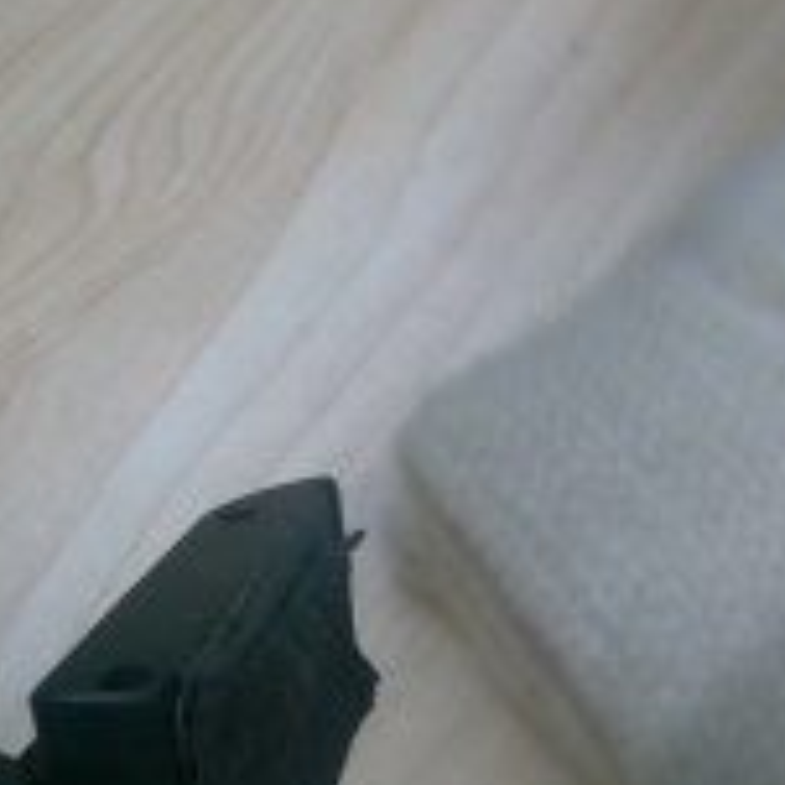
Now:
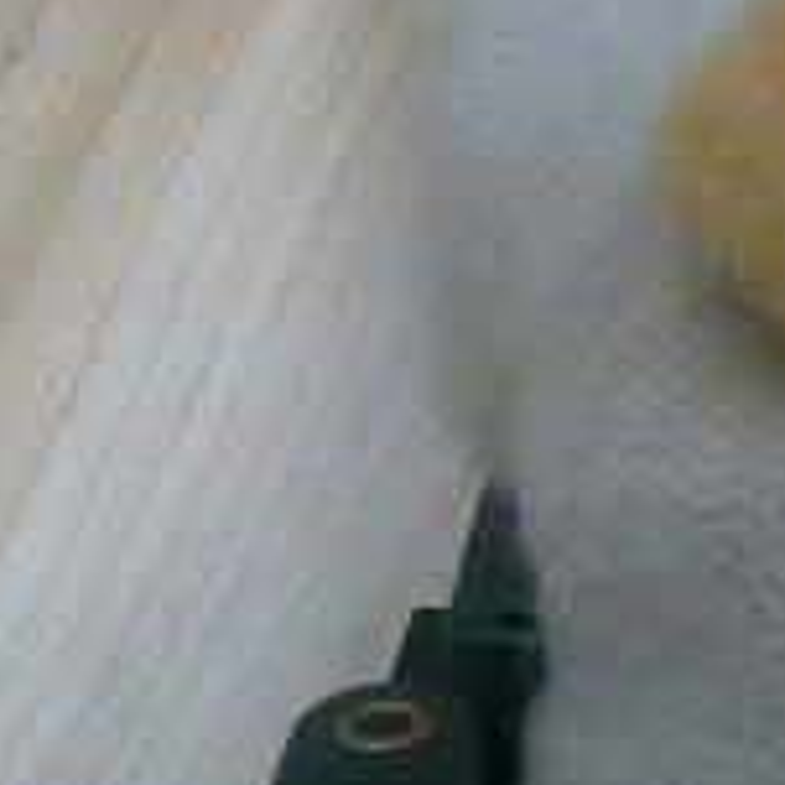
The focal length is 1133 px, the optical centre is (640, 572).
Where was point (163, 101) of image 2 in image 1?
[658, 102]
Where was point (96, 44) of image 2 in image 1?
[623, 57]
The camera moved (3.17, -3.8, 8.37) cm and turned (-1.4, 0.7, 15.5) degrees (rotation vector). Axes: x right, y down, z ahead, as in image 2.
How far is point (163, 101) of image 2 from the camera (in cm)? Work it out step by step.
Match in image 1: (658, 102)
Lens distortion: small
With the camera's turn undone = (658, 102) rotated by (1.4, -0.7, -15.5) degrees = (513, 84)
Parallax in x = 513 - 163 = 350 px
Pixels from centre = 513 - 640 = -127 px
Depth = (focal length × move right - pixels from centre × move ahead) / parallax = (1133 × 3.17 - (-127) × 8.37) / 350 = (3591.61 - (-1062.99)) / 350 = 4654.6 / 350 = 13.3 cm
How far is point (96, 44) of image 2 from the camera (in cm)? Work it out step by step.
Match in image 1: (623, 57)
Lens distortion: small
With the camera's turn undone = (623, 57) rotated by (1.4, -0.7, -15.5) degrees = (467, 49)
Parallax in x = 467 - 96 = 371 px
Pixels from centre = 467 - 640 = -173 px
Depth = (focal length × move right - pixels from centre × move ahead) / parallax = (1133 × 3.17 - (-173) × 8.37) / 371 = (3591.61 - (-1448.01)) / 371 = 5039.62 / 371 = 13.6 cm
